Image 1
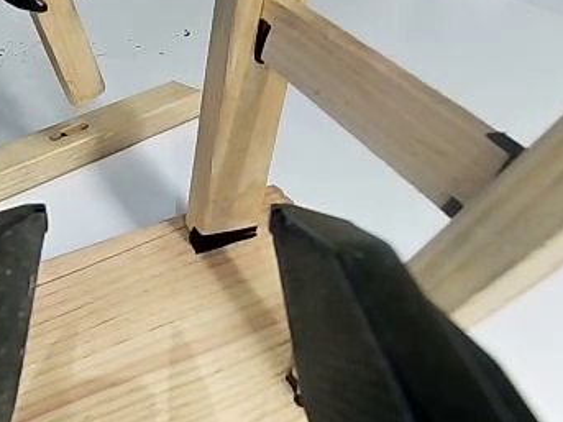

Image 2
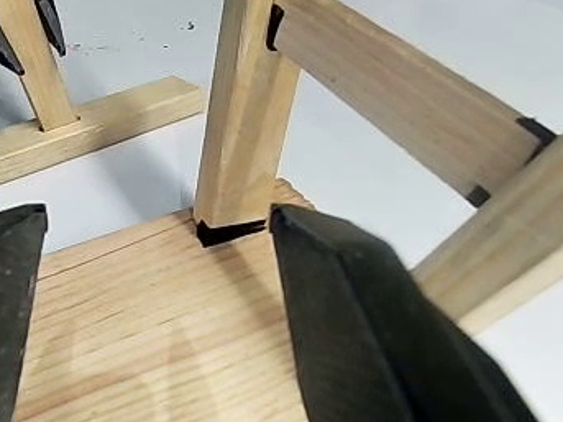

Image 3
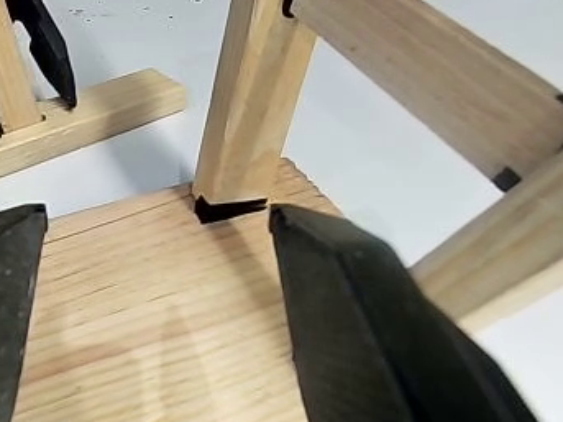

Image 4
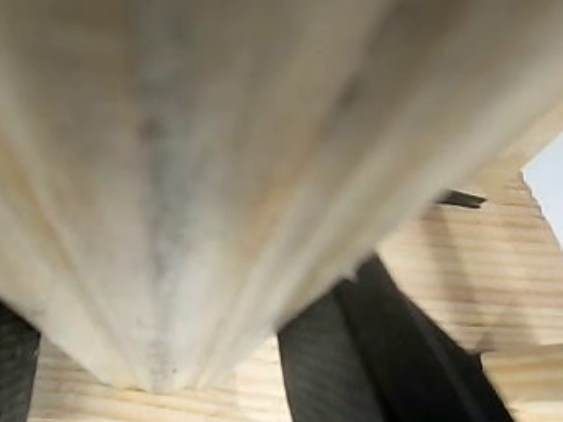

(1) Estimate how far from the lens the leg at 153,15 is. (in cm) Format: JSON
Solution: {"estimate_cm": 4.0}
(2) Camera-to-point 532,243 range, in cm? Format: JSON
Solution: {"estimate_cm": 24.0}
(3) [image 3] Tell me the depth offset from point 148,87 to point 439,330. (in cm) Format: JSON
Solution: {"estimate_cm": -23.9}
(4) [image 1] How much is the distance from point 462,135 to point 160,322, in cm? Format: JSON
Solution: {"estimate_cm": 13.5}
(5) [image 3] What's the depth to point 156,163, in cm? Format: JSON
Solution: {"estimate_cm": 28.2}
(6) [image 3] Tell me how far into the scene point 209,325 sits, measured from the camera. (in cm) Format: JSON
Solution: {"estimate_cm": 18.8}
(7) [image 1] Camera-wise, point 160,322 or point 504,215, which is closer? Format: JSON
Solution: {"estimate": "point 504,215"}
